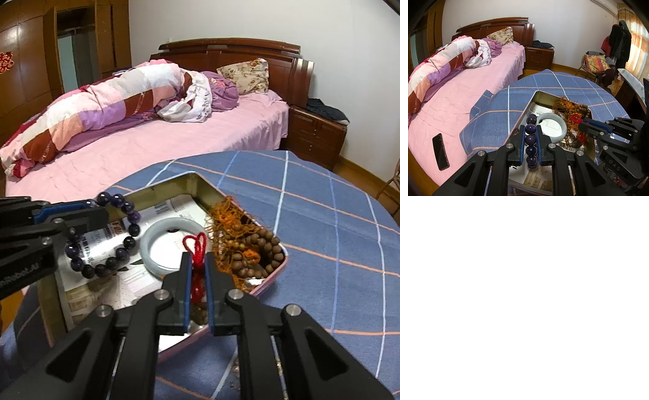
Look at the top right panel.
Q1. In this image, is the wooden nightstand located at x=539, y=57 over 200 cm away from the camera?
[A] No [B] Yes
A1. [A] No

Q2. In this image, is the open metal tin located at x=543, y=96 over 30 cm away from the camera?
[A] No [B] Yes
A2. [A] No

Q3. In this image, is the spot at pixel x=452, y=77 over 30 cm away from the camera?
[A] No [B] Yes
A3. [B] Yes

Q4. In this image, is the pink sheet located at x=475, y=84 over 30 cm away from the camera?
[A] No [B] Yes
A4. [B] Yes

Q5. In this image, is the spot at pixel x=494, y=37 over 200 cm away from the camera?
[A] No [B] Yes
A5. [A] No

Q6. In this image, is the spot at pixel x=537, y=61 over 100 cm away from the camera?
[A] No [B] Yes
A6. [B] Yes

